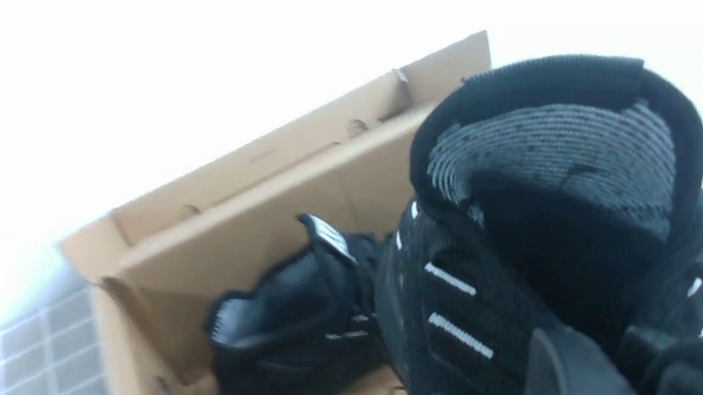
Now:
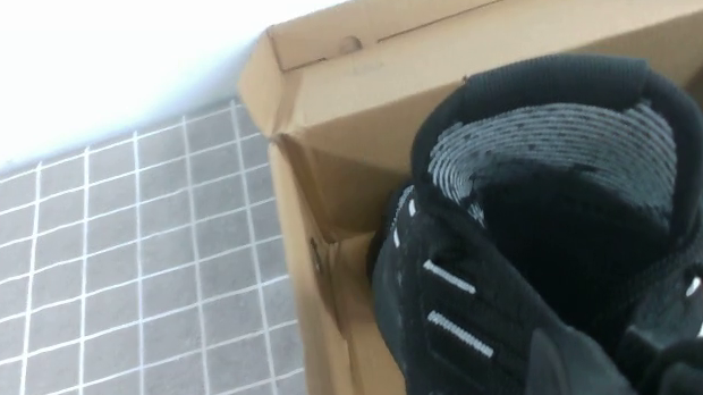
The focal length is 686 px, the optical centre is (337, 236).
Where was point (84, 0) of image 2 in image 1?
out of view
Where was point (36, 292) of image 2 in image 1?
out of view
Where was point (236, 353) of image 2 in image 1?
out of view
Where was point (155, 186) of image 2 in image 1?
[14, 377]
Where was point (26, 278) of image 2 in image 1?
out of view
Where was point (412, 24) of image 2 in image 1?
[240, 186]
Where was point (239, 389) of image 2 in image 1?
out of view
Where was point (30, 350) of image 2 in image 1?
out of view
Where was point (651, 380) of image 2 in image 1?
on the gripper
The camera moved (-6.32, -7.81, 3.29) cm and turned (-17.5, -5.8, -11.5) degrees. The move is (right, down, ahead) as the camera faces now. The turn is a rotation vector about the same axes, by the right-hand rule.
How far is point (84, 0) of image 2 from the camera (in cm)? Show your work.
Same point in image 1: out of view, so can't triangulate
Estimated depth ≈ 55.1 cm
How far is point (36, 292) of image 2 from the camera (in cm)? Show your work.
Same point in image 1: out of view, so can't triangulate
Estimated depth ≈ 58.3 cm
